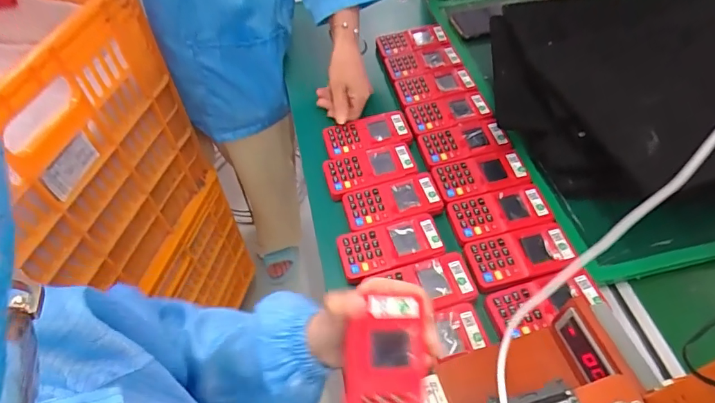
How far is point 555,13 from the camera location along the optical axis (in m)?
0.634

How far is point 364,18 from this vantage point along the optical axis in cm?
85.4

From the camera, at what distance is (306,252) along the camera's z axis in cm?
146.1

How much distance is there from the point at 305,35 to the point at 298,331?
1.549 ft

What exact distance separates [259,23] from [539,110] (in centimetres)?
40.9

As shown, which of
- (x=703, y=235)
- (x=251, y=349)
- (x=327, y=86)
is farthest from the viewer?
(x=327, y=86)

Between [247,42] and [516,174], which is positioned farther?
[247,42]

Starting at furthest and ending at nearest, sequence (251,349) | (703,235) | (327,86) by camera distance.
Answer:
(327,86) → (703,235) → (251,349)

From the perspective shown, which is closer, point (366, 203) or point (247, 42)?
point (366, 203)

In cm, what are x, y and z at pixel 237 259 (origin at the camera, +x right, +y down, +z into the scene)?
(-28.5, 13.7, 106.1)

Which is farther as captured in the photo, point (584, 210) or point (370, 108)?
point (370, 108)

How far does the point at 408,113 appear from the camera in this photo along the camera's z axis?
2.198 feet

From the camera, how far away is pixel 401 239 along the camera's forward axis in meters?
0.537

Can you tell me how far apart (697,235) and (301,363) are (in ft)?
1.555

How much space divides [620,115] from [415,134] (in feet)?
0.827

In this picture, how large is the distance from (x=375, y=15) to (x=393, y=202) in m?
0.455

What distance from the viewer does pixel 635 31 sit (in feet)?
1.948

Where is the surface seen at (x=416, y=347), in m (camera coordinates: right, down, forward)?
(0.046, 0.113, 0.347)

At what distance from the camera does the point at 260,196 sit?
1.139 meters

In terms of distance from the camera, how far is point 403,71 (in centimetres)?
71.4

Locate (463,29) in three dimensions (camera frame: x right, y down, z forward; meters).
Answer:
(0.183, -0.297, 0.775)

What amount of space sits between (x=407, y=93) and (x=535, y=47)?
0.193 meters

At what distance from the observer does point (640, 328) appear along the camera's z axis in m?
0.517
